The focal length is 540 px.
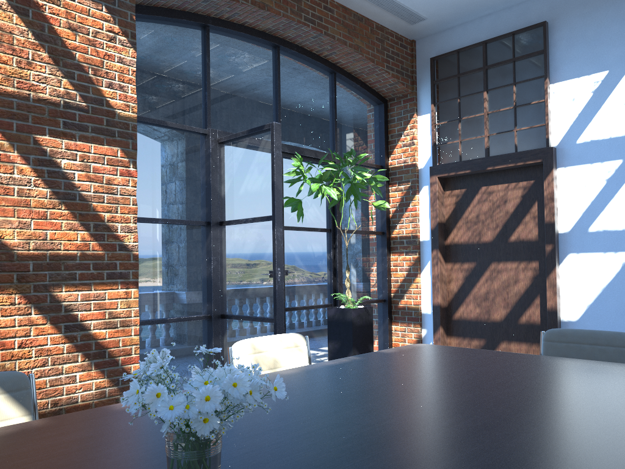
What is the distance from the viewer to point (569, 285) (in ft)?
17.4

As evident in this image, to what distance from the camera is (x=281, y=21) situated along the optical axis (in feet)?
16.7

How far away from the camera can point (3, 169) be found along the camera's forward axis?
3243mm

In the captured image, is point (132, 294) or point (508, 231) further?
point (508, 231)

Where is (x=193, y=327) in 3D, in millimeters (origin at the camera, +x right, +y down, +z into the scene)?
(-1038, 625, 4730)

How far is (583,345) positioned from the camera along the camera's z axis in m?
2.89

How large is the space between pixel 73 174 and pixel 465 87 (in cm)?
433

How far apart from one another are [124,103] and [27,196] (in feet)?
3.14

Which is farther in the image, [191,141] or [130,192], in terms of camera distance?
[191,141]

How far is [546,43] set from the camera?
5.39 meters

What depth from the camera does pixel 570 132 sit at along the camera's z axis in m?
5.29

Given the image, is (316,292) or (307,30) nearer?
(307,30)

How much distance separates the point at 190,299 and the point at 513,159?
3.55 meters

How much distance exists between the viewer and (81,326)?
3553mm

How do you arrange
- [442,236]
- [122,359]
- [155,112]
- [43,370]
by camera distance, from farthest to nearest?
[442,236]
[155,112]
[122,359]
[43,370]

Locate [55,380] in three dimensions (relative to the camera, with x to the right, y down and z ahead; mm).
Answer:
(-1629, 789, 3424)

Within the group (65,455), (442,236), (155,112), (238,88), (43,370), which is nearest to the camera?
(65,455)

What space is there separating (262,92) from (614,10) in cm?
339

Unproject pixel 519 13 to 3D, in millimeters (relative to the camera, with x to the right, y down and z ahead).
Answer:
(2165, -2537, 5651)

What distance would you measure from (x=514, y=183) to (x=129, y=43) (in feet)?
13.1

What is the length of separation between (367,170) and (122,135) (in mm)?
2414

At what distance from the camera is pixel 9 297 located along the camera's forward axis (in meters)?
3.25

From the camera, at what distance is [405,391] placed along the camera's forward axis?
80.4 inches
